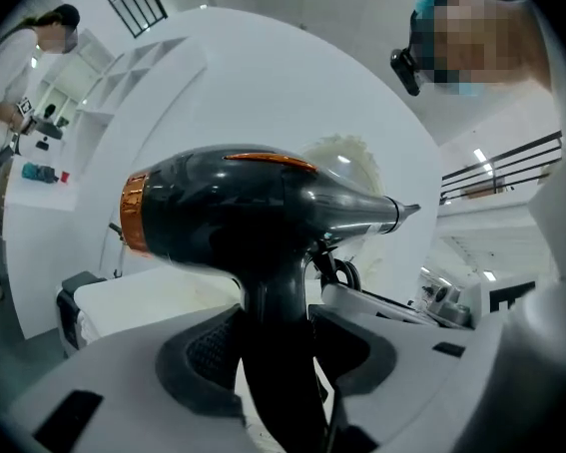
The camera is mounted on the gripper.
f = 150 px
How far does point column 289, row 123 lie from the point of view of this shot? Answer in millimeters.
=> Point column 289, row 123 sits about 589 millimetres away.
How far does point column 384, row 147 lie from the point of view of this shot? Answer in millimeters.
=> Point column 384, row 147 sits about 611 millimetres away.
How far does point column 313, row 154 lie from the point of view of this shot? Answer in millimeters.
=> Point column 313, row 154 sits about 587 millimetres away.
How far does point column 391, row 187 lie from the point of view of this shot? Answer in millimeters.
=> Point column 391, row 187 sits about 602 millimetres away.
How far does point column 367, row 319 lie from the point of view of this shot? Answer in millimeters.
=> Point column 367, row 319 sits about 73 millimetres away.
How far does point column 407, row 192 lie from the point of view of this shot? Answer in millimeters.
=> Point column 407, row 192 sits about 621 millimetres away.
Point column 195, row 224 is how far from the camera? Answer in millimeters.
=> About 73 millimetres from the camera.
